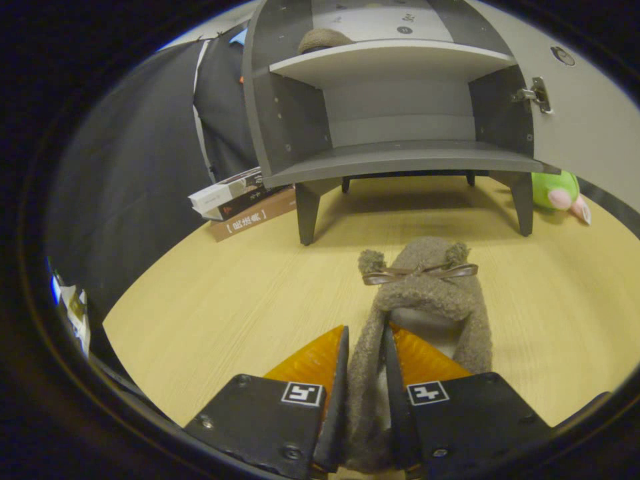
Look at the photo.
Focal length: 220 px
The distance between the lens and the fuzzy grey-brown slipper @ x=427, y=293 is 11.9 centimetres.
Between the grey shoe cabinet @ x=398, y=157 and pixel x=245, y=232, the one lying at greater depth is pixel x=245, y=232.
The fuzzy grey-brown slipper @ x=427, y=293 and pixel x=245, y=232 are 43.4 centimetres apart.
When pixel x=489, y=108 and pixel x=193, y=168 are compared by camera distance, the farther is pixel x=193, y=168.
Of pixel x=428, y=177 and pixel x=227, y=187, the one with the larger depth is pixel x=428, y=177.
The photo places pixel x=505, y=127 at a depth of 21.0 centimetres.
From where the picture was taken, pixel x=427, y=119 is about 37.1 centimetres away.
